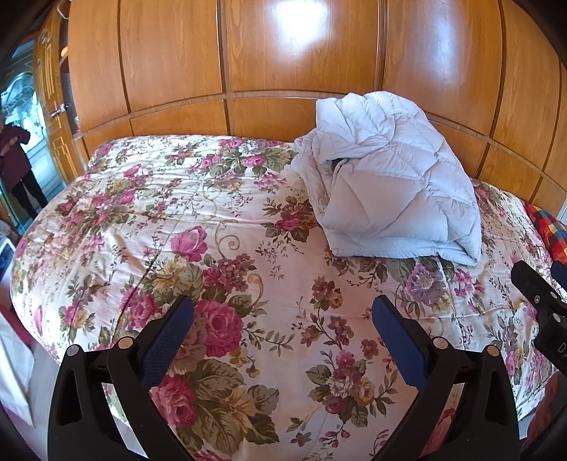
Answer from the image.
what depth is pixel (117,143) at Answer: ~0.536 m.
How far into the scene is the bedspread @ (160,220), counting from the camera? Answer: ~0.326 m.
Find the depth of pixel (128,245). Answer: ~0.281 m.
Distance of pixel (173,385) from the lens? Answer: ~0.148 m.
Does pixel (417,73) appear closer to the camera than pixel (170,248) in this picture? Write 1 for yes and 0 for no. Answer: 0
